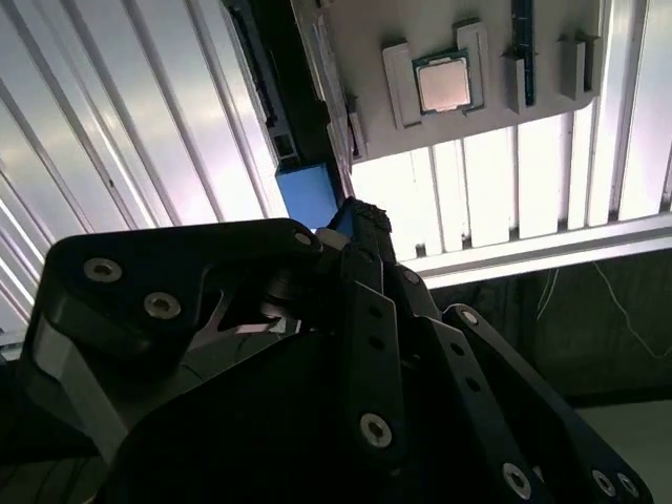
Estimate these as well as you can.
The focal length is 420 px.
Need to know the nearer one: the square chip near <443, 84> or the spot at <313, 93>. the spot at <313, 93>
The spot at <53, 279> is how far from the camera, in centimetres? 6.8 centimetres
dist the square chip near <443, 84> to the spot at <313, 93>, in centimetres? 15.8 centimetres
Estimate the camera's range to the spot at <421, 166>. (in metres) 0.326 metres
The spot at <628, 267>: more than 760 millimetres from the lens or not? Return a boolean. true
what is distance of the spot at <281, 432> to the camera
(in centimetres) 6.6 centimetres
